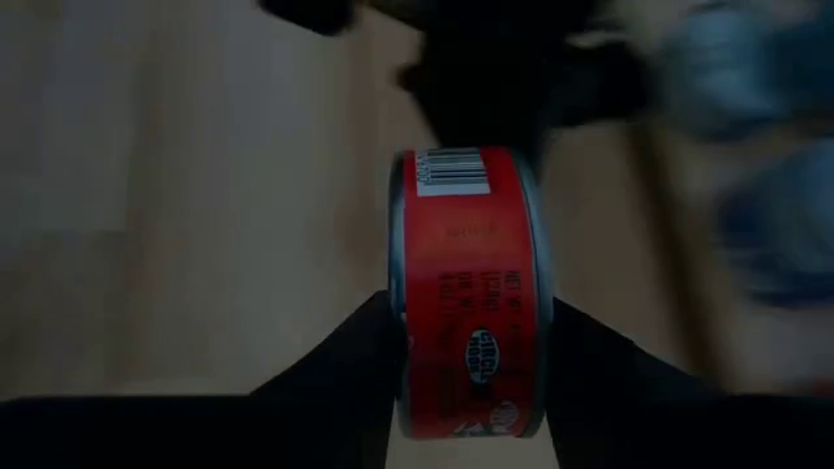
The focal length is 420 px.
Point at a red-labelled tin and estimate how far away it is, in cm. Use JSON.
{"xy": [472, 293], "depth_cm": 8.1}
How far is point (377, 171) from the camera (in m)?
0.271
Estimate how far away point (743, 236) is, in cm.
23.3
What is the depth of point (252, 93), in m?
0.269
